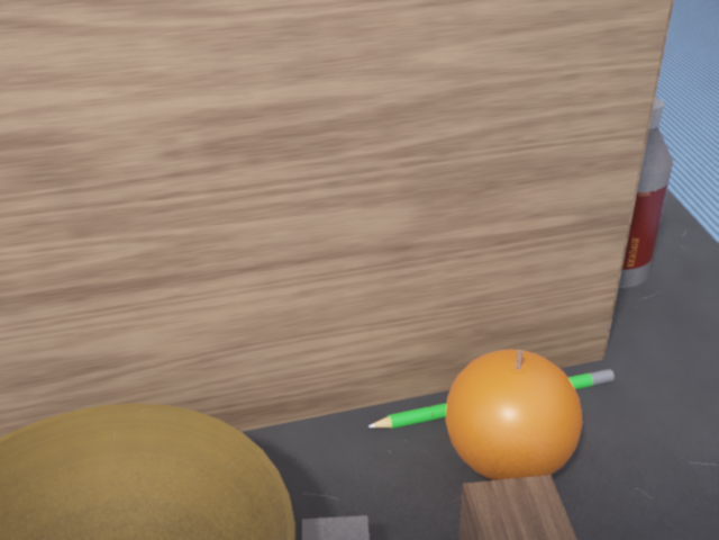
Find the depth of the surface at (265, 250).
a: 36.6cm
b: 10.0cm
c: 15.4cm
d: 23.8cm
a: 36.6cm
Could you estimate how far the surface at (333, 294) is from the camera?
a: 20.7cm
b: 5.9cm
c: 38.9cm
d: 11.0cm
c: 38.9cm
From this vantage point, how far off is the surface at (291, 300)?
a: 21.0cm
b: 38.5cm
b: 38.5cm
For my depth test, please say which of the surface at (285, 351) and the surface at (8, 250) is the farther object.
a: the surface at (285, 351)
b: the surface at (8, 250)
a: the surface at (285, 351)
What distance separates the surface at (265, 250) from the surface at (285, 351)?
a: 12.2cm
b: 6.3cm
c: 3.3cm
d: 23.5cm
b: 6.3cm
